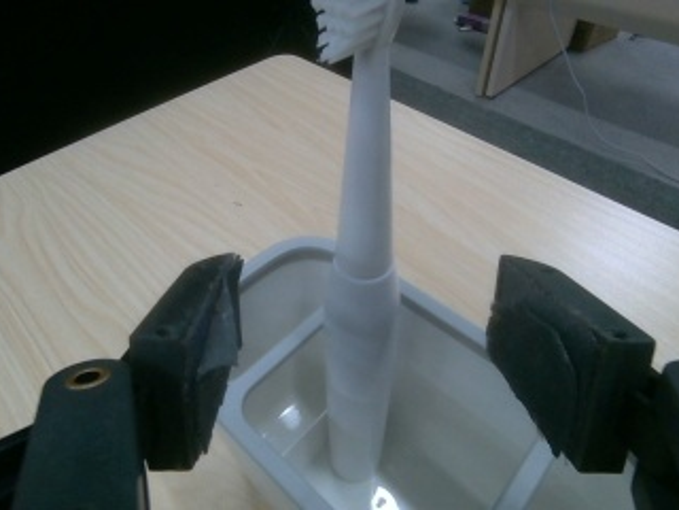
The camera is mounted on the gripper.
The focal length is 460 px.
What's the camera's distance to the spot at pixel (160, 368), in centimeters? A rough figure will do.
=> Roughly 7 cm
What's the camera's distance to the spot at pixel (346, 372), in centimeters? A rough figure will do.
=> Roughly 15 cm
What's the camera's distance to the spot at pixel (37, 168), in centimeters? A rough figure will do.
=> Roughly 41 cm
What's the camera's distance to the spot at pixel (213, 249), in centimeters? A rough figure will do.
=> Roughly 33 cm
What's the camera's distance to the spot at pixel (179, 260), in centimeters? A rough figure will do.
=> Roughly 33 cm
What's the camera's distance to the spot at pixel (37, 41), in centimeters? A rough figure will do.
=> Roughly 50 cm
